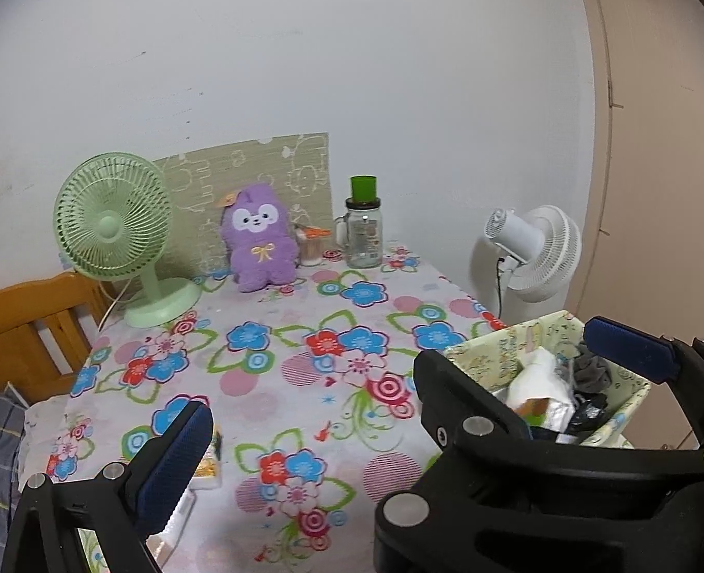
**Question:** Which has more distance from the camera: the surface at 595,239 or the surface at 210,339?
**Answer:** surface at 595,239

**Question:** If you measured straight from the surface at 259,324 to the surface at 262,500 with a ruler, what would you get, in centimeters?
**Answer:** 30.6

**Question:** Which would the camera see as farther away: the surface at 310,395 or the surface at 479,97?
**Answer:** surface at 479,97

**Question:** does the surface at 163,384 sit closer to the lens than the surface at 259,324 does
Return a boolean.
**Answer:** true

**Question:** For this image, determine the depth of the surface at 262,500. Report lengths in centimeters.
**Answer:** 24.1

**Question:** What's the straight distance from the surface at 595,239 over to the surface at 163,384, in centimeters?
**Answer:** 144.3

